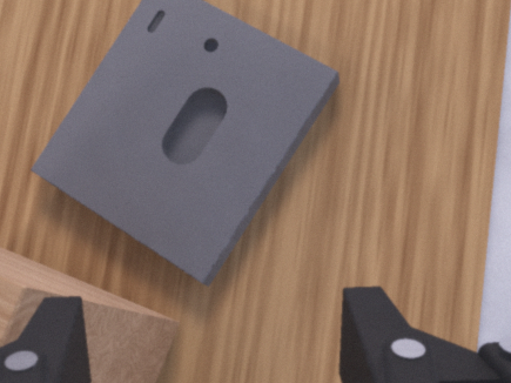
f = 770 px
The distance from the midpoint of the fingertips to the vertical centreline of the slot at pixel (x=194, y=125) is 0.116 m.
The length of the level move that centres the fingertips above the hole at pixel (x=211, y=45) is 0.150 m.
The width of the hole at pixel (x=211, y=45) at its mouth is 0.007 m.
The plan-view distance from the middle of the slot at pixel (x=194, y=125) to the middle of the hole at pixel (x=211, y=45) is 0.040 m.
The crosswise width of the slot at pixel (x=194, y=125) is 0.020 m.
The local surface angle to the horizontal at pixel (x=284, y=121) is 0°.
